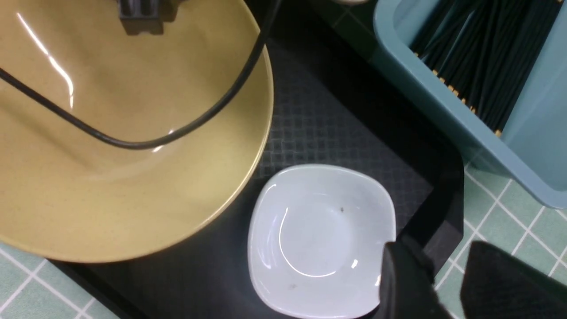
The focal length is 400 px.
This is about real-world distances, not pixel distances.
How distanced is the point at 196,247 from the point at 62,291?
0.109m

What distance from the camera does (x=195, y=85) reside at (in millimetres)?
334

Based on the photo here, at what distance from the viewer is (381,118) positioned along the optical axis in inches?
15.32

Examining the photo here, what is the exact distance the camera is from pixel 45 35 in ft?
1.022

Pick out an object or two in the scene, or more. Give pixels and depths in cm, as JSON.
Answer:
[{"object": "plate", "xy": [319, 239], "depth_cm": 36.1}]

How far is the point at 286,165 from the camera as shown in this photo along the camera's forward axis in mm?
367

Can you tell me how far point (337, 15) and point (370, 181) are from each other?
0.545ft

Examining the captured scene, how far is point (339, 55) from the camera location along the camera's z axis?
382mm

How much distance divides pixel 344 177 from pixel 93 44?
23.3 cm

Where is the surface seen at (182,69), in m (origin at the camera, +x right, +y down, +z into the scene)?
(-0.091, -0.081, 0.337)

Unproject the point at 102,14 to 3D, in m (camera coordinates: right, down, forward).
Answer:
(-0.149, -0.121, 0.319)

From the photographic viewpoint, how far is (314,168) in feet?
1.119

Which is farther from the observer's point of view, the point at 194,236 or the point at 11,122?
the point at 194,236

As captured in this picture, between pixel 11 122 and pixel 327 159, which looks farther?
pixel 327 159

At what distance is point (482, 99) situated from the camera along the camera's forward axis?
1.269ft

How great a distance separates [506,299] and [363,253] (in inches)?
10.70

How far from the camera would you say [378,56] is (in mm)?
357
